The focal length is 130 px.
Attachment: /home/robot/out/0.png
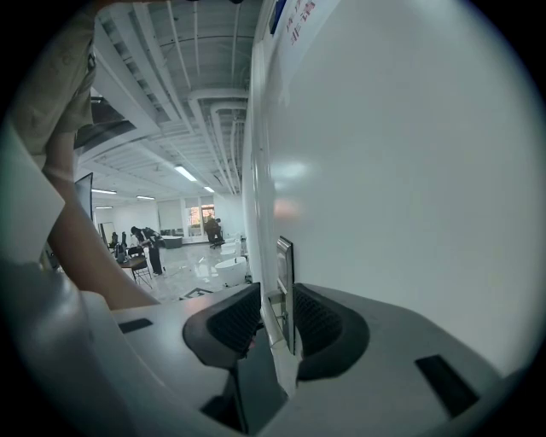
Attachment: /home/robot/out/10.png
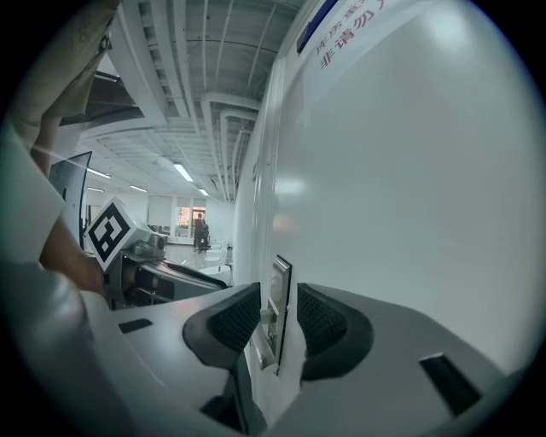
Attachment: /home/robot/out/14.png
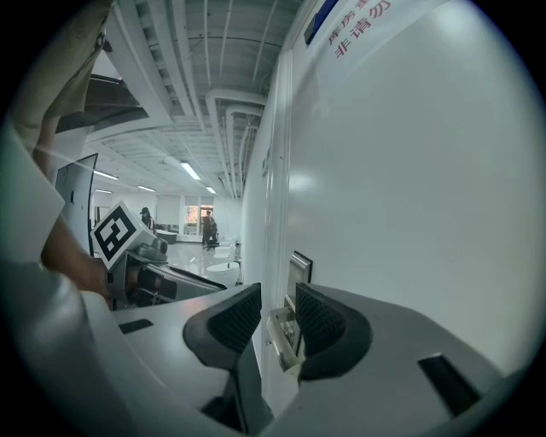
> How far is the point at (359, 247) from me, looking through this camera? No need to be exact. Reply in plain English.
Close to 12 centimetres.
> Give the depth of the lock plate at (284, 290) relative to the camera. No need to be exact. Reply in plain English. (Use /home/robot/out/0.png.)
26 centimetres or so.
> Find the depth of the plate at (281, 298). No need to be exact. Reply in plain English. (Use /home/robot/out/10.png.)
About 22 centimetres.
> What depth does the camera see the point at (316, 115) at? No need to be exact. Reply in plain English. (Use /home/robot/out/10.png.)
I'd estimate 17 centimetres.
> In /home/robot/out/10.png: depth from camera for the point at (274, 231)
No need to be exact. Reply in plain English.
I'd estimate 32 centimetres.
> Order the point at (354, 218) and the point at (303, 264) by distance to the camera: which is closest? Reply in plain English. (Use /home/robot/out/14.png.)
The point at (354, 218) is closer.
